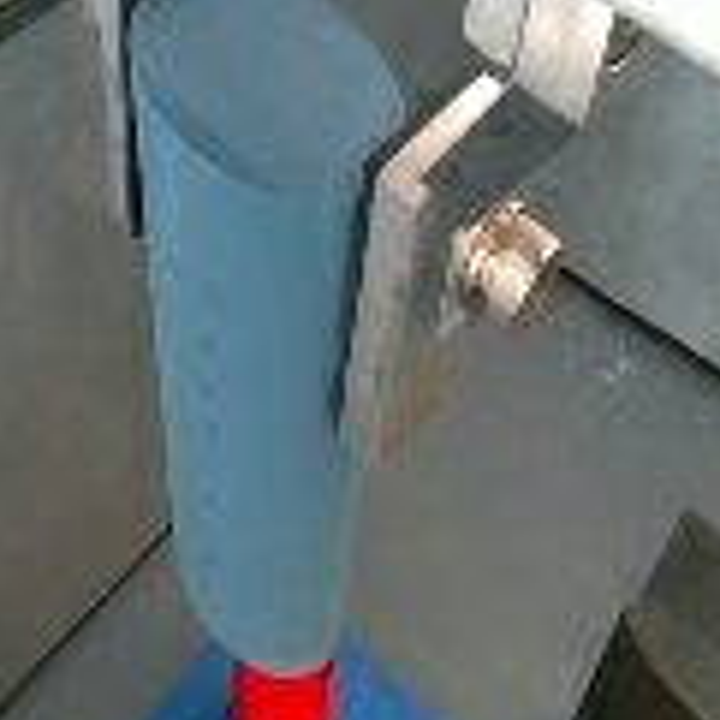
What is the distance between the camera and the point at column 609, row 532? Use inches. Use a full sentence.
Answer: The estimated depth of the point at column 609, row 532 from the camera is 21.5 in.
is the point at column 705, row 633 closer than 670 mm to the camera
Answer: yes
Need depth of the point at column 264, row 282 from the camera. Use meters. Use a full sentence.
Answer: The range from the camera to the point at column 264, row 282 is 0.129 m.
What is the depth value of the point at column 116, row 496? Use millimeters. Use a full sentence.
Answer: Looking through the camera, the point at column 116, row 496 is about 479 mm away.
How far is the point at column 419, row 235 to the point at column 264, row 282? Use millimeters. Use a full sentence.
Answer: The real-world distance between the point at column 419, row 235 and the point at column 264, row 282 is approximately 24 mm.
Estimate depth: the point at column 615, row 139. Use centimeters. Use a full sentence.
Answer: The point at column 615, row 139 is at a depth of 65.4 cm.
